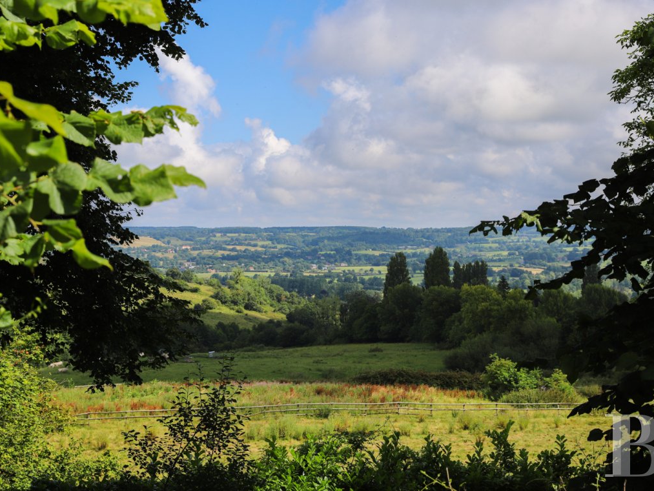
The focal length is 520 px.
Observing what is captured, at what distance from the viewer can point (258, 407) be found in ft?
78.8

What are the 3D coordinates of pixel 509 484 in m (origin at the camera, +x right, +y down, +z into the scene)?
(2.44, 3.19, 6.93)

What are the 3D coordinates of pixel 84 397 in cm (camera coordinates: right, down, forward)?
(-1397, 876, 2951)

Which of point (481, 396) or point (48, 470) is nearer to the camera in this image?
point (48, 470)

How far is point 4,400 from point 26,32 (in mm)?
10905

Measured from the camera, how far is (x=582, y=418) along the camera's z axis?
2193 centimetres

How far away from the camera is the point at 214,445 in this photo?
27.9 ft

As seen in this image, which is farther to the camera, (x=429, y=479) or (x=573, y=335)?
(x=573, y=335)

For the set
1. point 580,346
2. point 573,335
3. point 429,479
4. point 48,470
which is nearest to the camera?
point 580,346

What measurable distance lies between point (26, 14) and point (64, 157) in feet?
2.68

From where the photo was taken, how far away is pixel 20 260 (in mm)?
2585

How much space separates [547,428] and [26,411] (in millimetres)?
18377

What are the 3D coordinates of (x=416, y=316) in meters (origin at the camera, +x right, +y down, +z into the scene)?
(13.06, 10.47, 75.72)

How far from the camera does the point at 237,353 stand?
227 ft

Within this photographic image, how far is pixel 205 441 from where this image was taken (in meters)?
8.48

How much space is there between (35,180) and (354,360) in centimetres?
5651

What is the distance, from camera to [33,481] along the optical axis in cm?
861

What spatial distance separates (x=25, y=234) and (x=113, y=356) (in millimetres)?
7372

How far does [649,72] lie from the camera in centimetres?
1463

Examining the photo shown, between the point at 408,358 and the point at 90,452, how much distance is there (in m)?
42.4

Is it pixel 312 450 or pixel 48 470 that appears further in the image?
pixel 48 470

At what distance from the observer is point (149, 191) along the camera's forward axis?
1.38m

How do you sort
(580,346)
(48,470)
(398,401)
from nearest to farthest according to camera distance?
(580,346), (48,470), (398,401)
